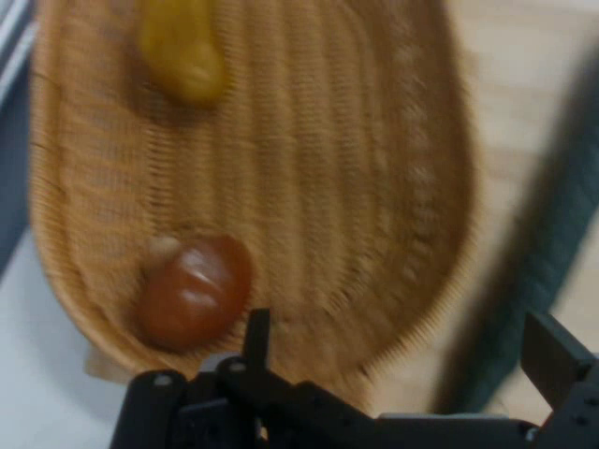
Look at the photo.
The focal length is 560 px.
Seen from the camera, the tomato at pixel (195, 293) lies at a depth of 34cm.
As the crow flies, the tomato at pixel (195, 293) to the yellow pepper at pixel (183, 48) is 16cm.
The yellow pepper at pixel (183, 48) lies at roughly 37cm from the camera.
A string stretched from the cucumber at pixel (552, 253) to the point at (210, 103) would measure 25cm.
From the viewpoint of this photo, the point at (165, 131) is 41cm away.
The distance from the camera to the cucumber at pixel (552, 253) is 37cm.
The depth of the point at (339, 87) is 41cm.
